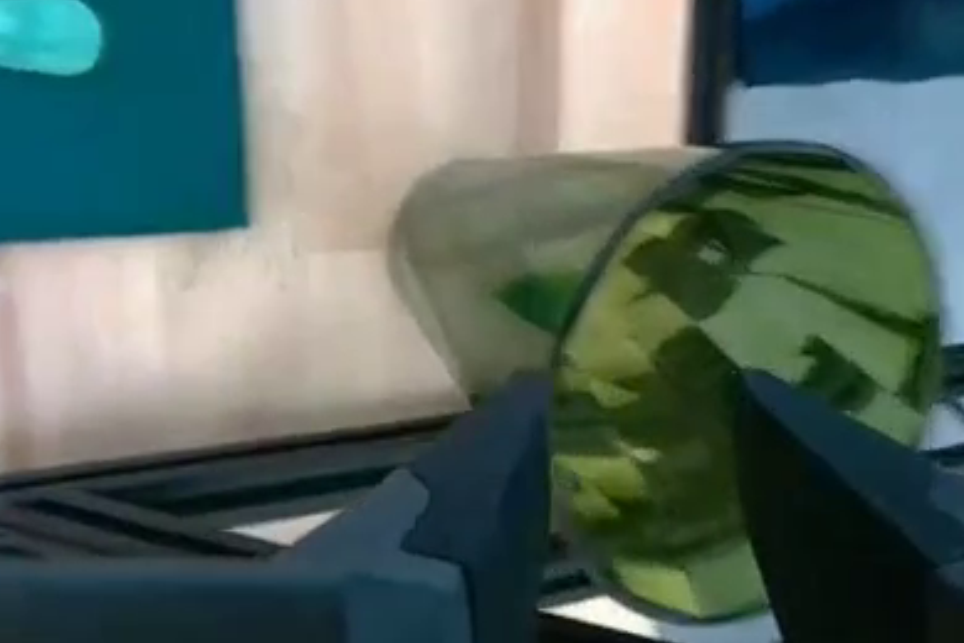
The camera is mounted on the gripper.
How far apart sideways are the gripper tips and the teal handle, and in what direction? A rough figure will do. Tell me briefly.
6 inches to the left, approximately.

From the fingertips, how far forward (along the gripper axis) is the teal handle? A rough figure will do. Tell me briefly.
About 5 inches, forward only.

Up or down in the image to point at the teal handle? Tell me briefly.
In the picture, up.

